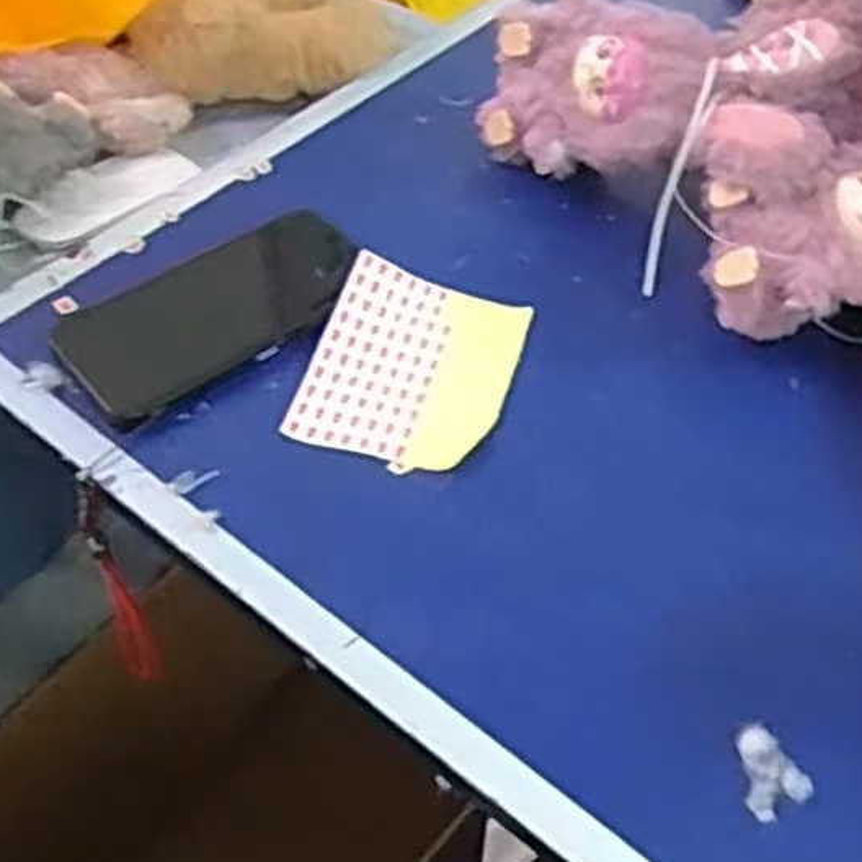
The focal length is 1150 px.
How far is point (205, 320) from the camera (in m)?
0.597
